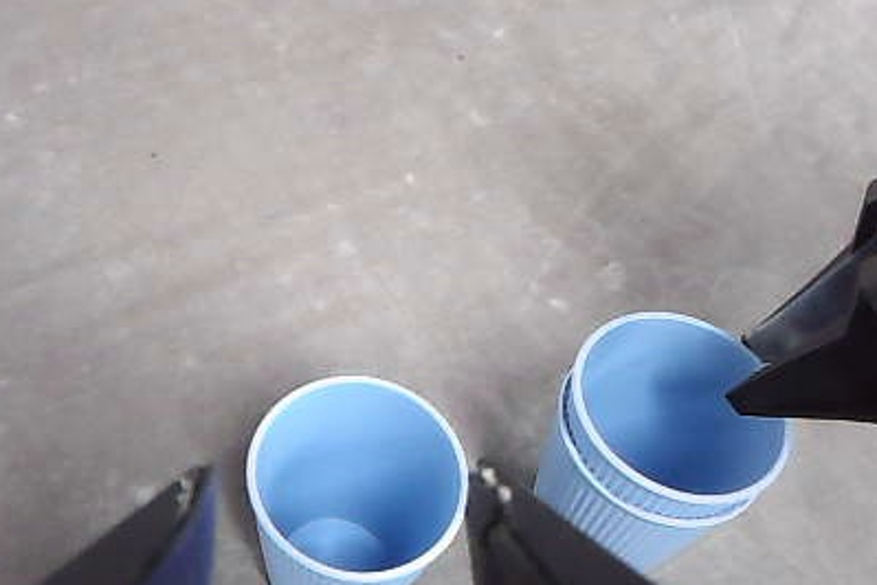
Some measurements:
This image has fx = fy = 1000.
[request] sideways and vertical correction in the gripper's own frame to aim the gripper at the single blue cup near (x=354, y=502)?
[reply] right by 0.2 inches, down by 7.1 inches
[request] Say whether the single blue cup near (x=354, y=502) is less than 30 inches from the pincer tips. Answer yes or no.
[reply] yes
